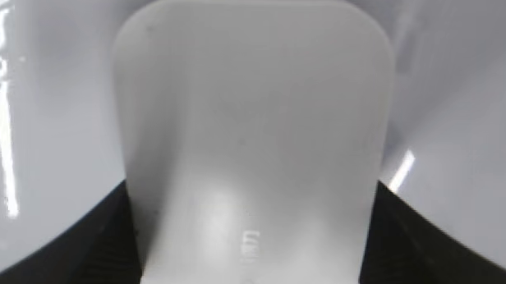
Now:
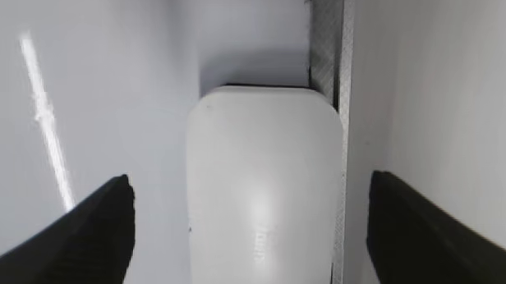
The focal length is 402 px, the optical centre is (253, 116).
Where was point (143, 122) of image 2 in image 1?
out of view
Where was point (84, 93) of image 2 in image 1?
out of view
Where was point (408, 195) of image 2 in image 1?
on the gripper
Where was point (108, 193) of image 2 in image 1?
on the gripper
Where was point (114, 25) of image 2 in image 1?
out of view
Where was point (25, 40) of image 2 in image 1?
out of view
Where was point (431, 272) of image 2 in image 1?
on the gripper
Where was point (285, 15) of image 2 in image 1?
out of view
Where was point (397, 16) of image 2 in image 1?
out of view
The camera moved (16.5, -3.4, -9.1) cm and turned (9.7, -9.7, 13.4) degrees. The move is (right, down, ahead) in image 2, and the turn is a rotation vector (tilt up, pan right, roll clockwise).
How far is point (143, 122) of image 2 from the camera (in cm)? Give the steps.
In image 1: out of view, so can't triangulate
Estimated depth: about 20.0 cm
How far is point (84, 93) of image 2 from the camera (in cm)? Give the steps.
In image 1: out of view, so can't triangulate
Estimated depth: about 19.7 cm
